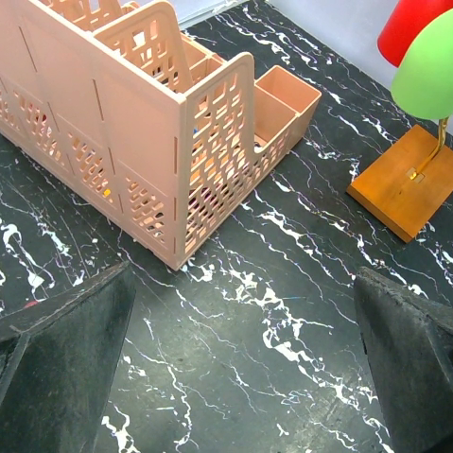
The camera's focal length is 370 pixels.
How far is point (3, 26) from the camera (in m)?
0.296
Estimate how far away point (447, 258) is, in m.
0.542
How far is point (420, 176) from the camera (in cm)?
58.2
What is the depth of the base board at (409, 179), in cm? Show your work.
True size ≈ 11.7 cm
Endpoints: (381, 155), (440, 205)
Size in the image = √((440 − 381)² + (205 − 155)²) = 77 px
Distance = focal length × true size / size in the image = 370 × 11.7 / 77 = 56.2 cm
